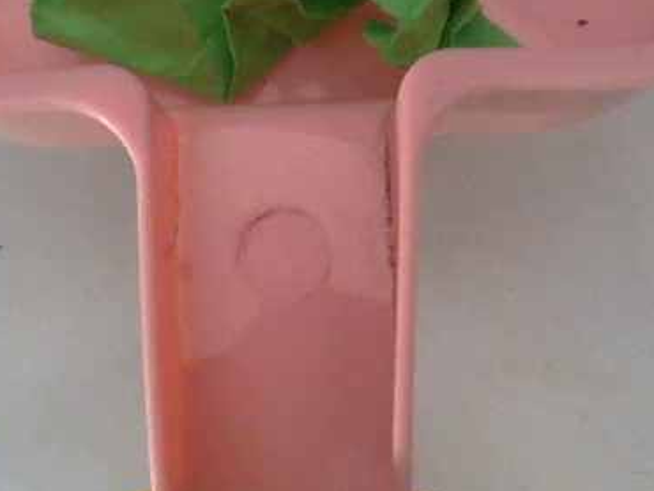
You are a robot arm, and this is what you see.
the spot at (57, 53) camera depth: 103 mm
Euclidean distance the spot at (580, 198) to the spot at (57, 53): 110 mm
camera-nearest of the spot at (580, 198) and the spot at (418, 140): The spot at (418, 140)
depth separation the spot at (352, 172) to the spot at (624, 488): 74 mm
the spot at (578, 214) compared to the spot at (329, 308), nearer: The spot at (329, 308)
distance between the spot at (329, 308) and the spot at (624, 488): 106 mm
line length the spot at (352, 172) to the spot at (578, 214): 98 mm
